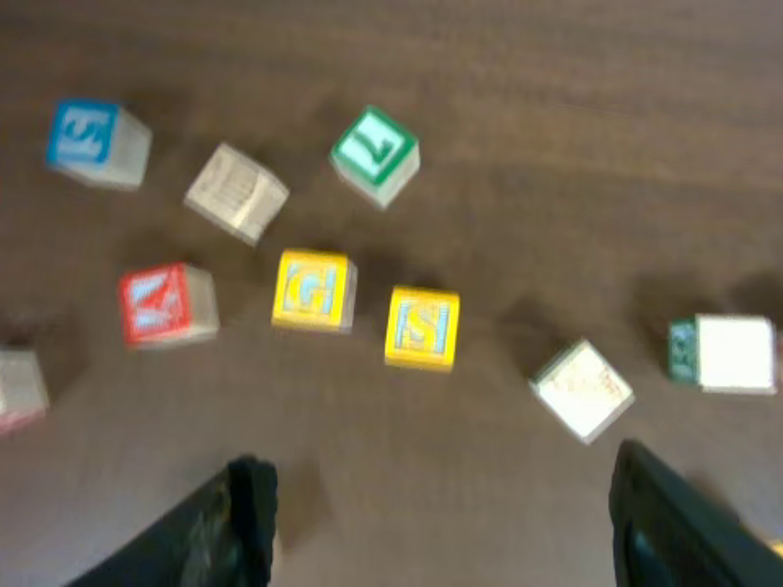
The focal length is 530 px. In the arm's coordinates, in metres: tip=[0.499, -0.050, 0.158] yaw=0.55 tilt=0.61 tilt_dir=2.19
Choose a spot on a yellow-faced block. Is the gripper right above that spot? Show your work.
Yellow-faced block: pixel (426, 310)
Going straight down, the gripper lands at: (438, 414)
Offset right in the image: about -0.003 m
Offset up in the image: about 0.048 m
Image right, in the arm's axes = (cos(yaw), sin(yaw)) = (cos(0.55), sin(0.55)) = (0.853, 0.523)
Image up, in the arm's axes = (-sin(yaw), cos(yaw)) = (-0.523, 0.853)
Move = offset right * image right + offset up * image up = -0.003 * (0.853, 0.523) + 0.048 * (-0.523, 0.853) = (-0.028, 0.039) m
Target = tip + move = (0.499, -0.050) + (-0.028, 0.039) = (0.471, -0.011) m
Distance to move = sqrt((-0.028)^2 + 0.039^2) = 0.048 m
Lined up (within 0.02 m)? 0.048 >= 0.02, so no
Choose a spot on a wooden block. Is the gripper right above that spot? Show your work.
Wooden block: pixel (376, 155)
Going straight down, the gripper lands at: (438, 414)
Offset right in the image: about -0.028 m
Offset up in the image: about 0.121 m
Image right, in the arm's axes = (cos(yaw), sin(yaw)) = (cos(0.55), sin(0.55)) = (0.853, 0.523)
Image up, in the arm's axes = (-sin(yaw), cos(yaw)) = (-0.523, 0.853)
Move = offset right * image right + offset up * image up = -0.028 * (0.853, 0.523) + 0.121 * (-0.523, 0.853) = (-0.087, 0.089) m
Target = tip + move = (0.499, -0.050) + (-0.087, 0.089) = (0.412, 0.039) m
Distance to move = sqrt((-0.087)^2 + 0.089^2) = 0.124 m
Lined up (within 0.02 m)? 0.124 >= 0.02, so no
